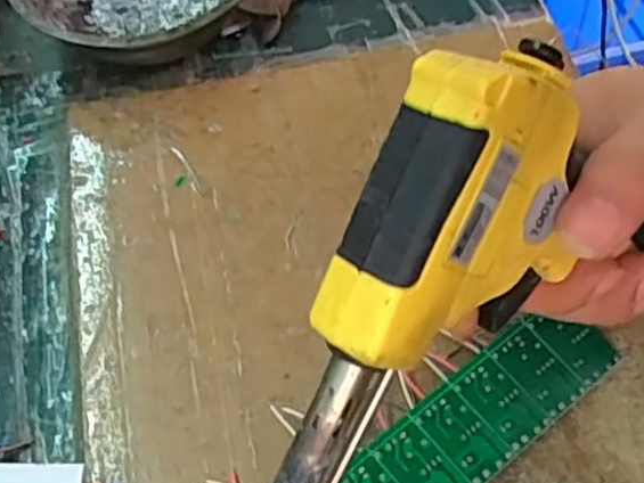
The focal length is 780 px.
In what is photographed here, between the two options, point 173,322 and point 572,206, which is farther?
point 173,322

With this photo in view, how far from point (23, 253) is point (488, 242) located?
0.246 meters

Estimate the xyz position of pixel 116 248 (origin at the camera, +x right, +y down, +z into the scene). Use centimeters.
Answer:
(-9.4, 0.4, 36.5)

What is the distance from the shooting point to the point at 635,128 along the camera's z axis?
24.0 centimetres

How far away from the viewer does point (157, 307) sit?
34.5 cm

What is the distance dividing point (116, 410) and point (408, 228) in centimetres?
17.7

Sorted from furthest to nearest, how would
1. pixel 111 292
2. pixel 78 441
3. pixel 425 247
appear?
pixel 111 292 > pixel 78 441 > pixel 425 247

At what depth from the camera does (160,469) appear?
302 millimetres

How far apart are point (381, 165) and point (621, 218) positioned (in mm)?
73

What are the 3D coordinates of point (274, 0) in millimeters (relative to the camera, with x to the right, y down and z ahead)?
(-26, -130, 448)

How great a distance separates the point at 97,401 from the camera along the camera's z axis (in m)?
0.321

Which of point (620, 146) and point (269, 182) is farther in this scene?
point (269, 182)

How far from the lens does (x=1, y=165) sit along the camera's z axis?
404 mm

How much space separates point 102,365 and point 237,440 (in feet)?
0.228

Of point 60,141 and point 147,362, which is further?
point 60,141

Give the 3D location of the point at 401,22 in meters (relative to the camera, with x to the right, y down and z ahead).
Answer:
(0.044, -0.119, 0.445)

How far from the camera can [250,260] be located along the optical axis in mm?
356

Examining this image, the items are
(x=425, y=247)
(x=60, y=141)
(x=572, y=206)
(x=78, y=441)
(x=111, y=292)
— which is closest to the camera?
(x=425, y=247)

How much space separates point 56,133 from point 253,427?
0.647ft

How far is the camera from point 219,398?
31.7 centimetres

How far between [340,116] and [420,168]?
0.690 feet

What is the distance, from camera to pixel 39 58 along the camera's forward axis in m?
0.447

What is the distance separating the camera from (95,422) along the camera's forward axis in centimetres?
31.5
